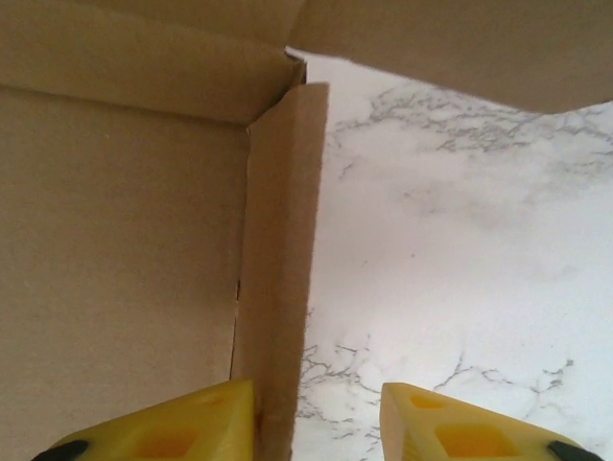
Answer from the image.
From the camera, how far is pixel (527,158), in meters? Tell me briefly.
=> From the lens, pixel (527,158) is about 0.161 meters away.
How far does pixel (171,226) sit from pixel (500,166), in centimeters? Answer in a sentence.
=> The direct distance between pixel (500,166) and pixel (171,226) works out to 12.4 centimeters.
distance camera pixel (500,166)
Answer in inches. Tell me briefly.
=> Measured from the camera, pixel (500,166) is 6.2 inches away.
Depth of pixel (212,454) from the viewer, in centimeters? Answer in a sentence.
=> From where the picture was taken, pixel (212,454) is about 6.0 centimeters away.
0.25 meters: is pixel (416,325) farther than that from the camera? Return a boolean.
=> False
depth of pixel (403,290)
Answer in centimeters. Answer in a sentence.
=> Seen from the camera, pixel (403,290) lies at a depth of 15.1 centimeters.
